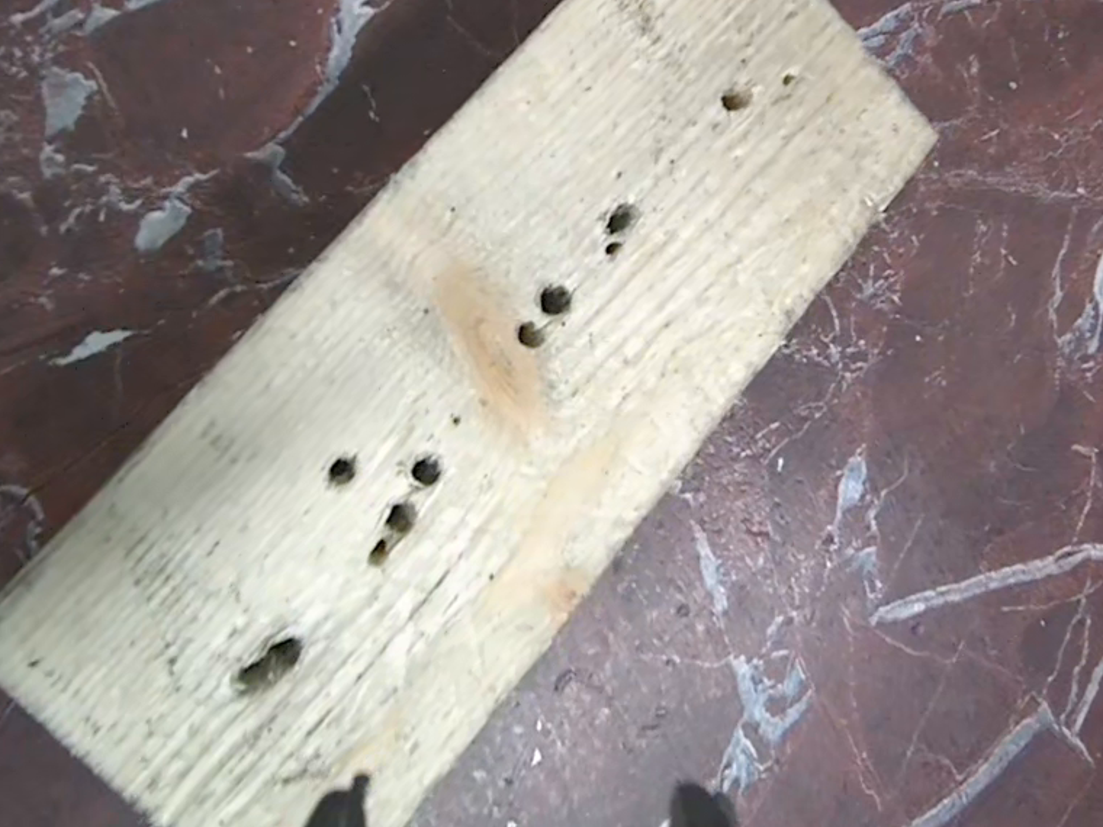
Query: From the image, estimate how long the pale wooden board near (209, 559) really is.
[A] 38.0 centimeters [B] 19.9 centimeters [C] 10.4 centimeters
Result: [B]
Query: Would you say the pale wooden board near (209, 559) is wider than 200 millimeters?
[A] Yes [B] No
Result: [B]
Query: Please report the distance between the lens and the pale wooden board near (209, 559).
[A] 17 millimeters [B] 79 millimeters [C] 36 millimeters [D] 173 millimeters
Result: [D]
